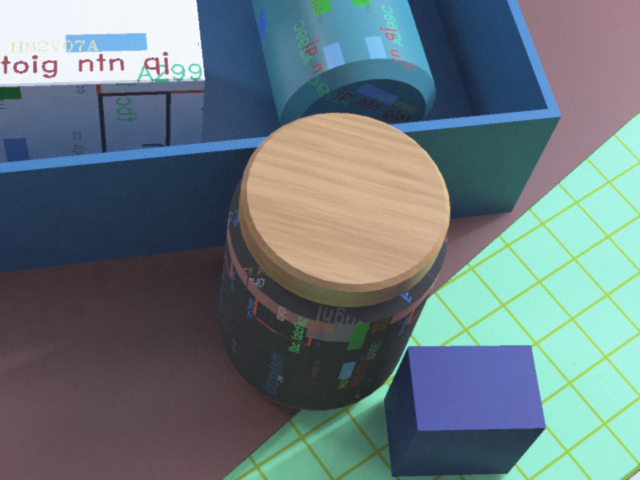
Query: Tell me the distance from the viewpoint to the jar @ 330,259. Measure in mm. Reply in plain English.
Result: Depth: 368 mm.
Query: Depth estimate for the block @ 462,410, please. Measure in mm. Reply in plain English.
Result: 408 mm or so.
Query: Estimate the distance between the camera and the surface at 509,444. Measure in mm. Reply in plain English.
Result: Approximately 422 mm.
Query: Check if the surface at 270,143 is closer to camera than the surface at 580,273. Write 1 for yes and 0 for no.
Result: 1
Query: Find the depth of the surface at 599,346. Measure in mm. Reply in plain English.
Result: Somewhere near 490 mm.
Query: Camera distance of the surface at 28,19, in mm? Reply in plain English.
Result: 439 mm, roughly.
Query: From this vantage point, how far off is the surface at 614,231, in mm? Reply in plain English.
Result: The depth is 522 mm.
Query: is the surface at 174,124 further away than 1000 mm from cam
Write 1 for yes and 0 for no.
Result: 0
